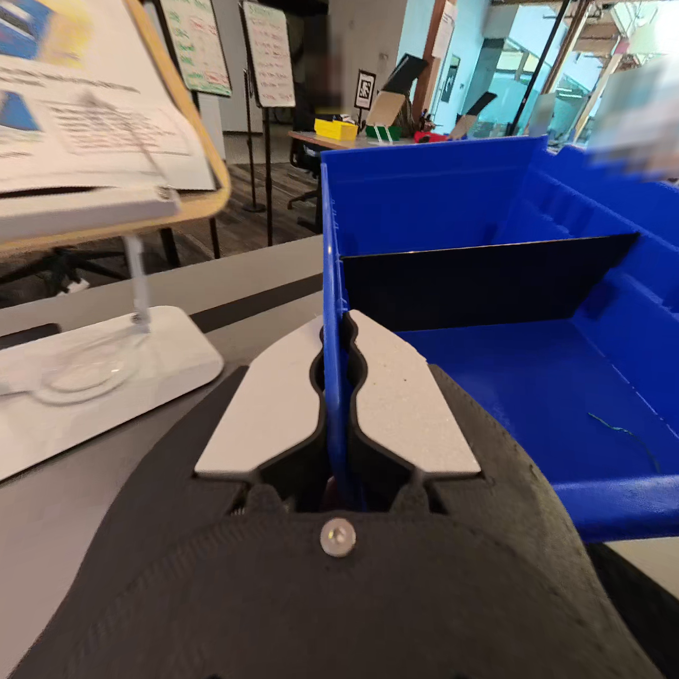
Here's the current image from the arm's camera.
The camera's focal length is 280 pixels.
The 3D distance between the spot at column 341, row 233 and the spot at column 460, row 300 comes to 15 centimeters.
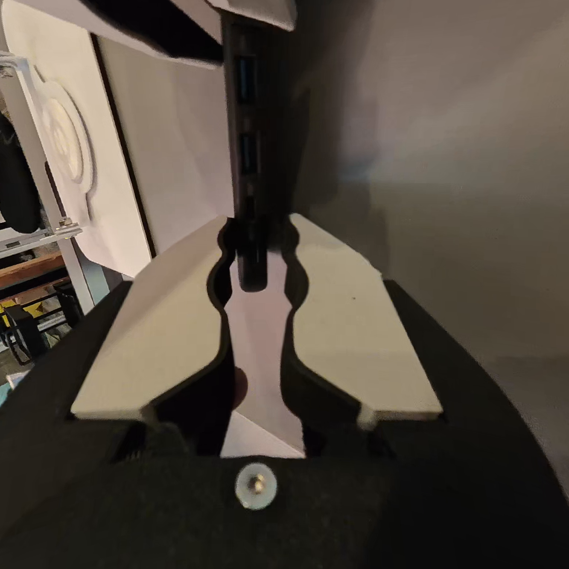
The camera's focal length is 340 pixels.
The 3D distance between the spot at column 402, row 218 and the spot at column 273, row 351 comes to 11 centimeters.
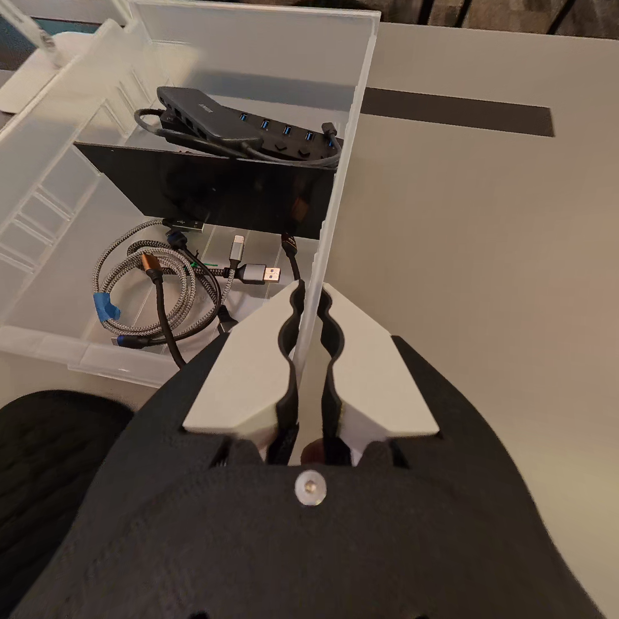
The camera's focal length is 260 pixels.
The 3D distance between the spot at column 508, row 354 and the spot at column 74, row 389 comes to 36 centimeters.
